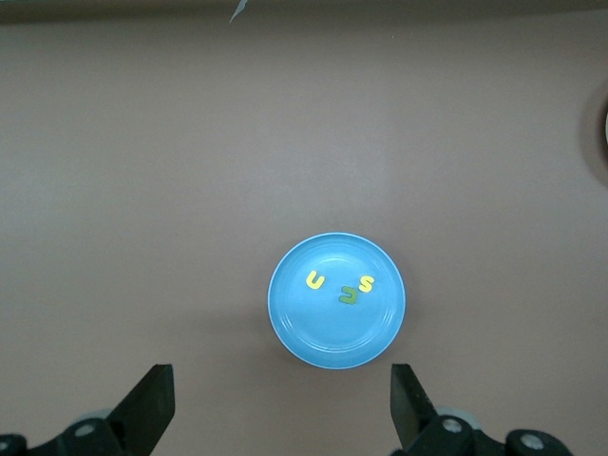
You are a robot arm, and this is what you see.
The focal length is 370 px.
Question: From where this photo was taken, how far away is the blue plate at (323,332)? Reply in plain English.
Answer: I'd say 54.5 centimeters.

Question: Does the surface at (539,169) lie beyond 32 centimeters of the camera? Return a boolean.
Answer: true

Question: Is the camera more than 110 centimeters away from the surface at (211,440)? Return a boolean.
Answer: false

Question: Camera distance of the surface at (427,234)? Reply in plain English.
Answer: I'd say 55.1 centimeters.

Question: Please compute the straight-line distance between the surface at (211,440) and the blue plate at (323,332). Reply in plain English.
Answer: It's about 24.1 centimeters.

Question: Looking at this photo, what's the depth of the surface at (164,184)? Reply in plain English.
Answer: Approximately 55.9 centimeters.

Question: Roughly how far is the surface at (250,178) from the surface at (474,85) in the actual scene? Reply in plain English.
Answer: 36.5 centimeters or so.

